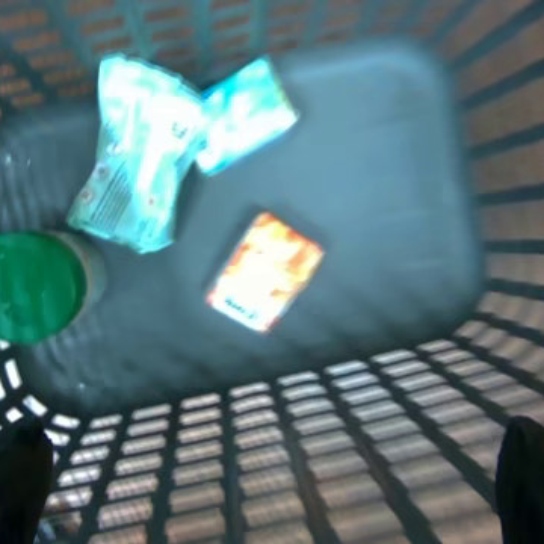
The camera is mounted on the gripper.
If the arm adds an item to the left end of the row formed by the teal packet at pixel (247, 106) and the pale green crinkled plastic packet at pixel (150, 105), which one does it go next to, the teal packet at pixel (247, 106) or the pale green crinkled plastic packet at pixel (150, 105)?
the pale green crinkled plastic packet
Ranked by vertical place in the image, with rank 1 nearest the top edge, which of the teal packet at pixel (247, 106) or the orange packet at pixel (274, 262) has the higher-numbered rank?
the orange packet
If you cut the photo vertically between the orange packet at pixel (274, 262) and the pale green crinkled plastic packet at pixel (150, 105), would the pale green crinkled plastic packet at pixel (150, 105) be on the left-hand piece?
yes
If you read the image row by row starting at the bottom edge, which of the teal packet at pixel (247, 106) or the orange packet at pixel (274, 262) comes up first?
the orange packet
